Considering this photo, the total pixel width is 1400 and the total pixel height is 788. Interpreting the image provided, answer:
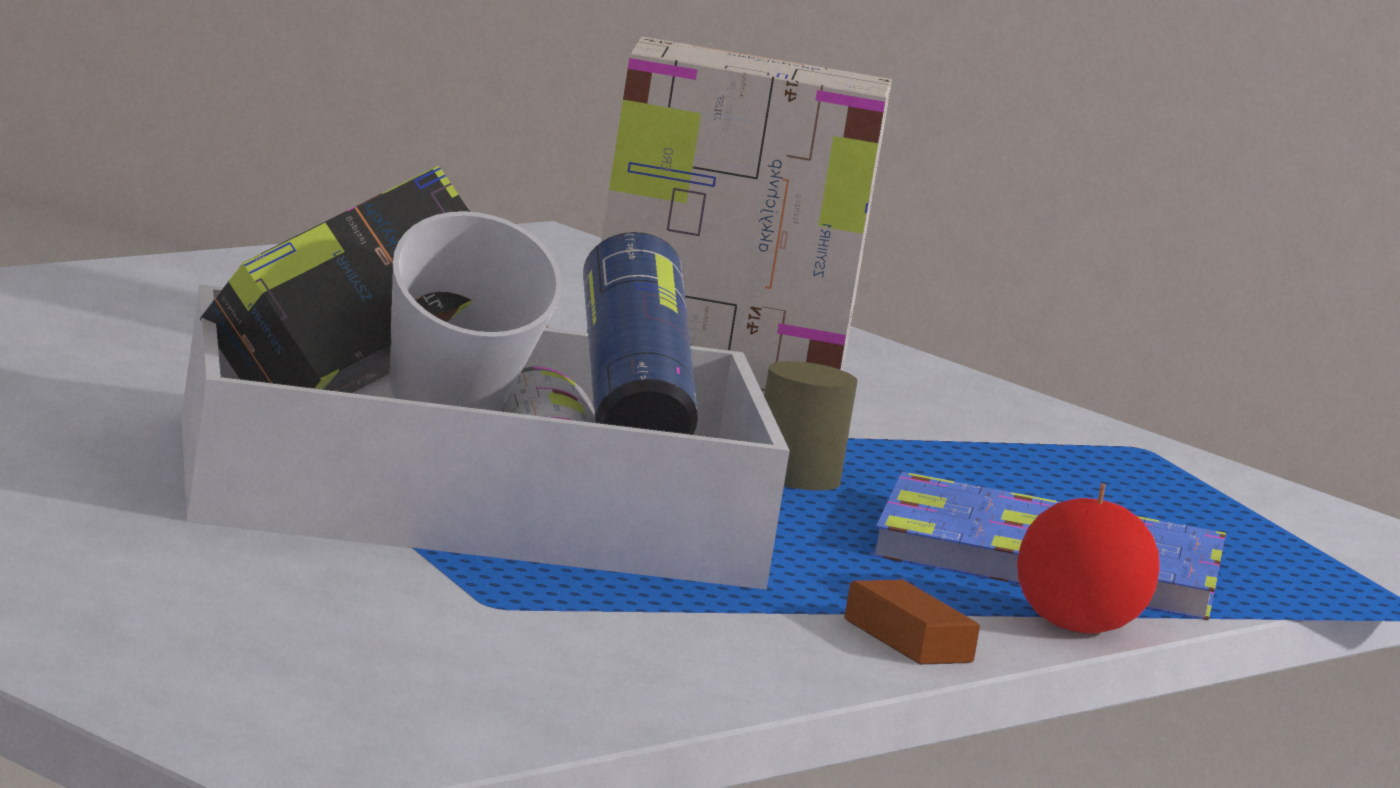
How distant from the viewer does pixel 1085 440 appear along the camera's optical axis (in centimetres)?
309.6

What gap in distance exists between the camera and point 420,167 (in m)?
6.587

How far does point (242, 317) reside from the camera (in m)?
2.708

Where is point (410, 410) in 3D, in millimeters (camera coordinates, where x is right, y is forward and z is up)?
(-147, 2633, -8)

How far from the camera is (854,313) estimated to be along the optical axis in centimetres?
634.4

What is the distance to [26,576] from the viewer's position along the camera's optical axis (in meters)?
2.502

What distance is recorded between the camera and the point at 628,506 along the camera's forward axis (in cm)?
265.9

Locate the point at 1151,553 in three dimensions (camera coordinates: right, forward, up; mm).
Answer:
(232, 2674, -82)

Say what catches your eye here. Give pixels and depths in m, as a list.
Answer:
- box [329,294]: 2.699 m
- can [639,335]: 2.695 m

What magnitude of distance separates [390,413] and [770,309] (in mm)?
365

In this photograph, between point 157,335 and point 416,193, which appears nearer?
point 416,193

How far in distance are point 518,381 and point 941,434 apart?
380 mm

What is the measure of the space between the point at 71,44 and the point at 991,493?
4.077 meters

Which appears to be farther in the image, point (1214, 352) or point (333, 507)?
point (1214, 352)

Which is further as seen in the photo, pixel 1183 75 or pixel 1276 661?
pixel 1183 75

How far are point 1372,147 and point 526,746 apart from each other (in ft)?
12.368

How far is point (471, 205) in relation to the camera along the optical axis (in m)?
6.562

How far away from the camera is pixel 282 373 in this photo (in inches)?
106.33
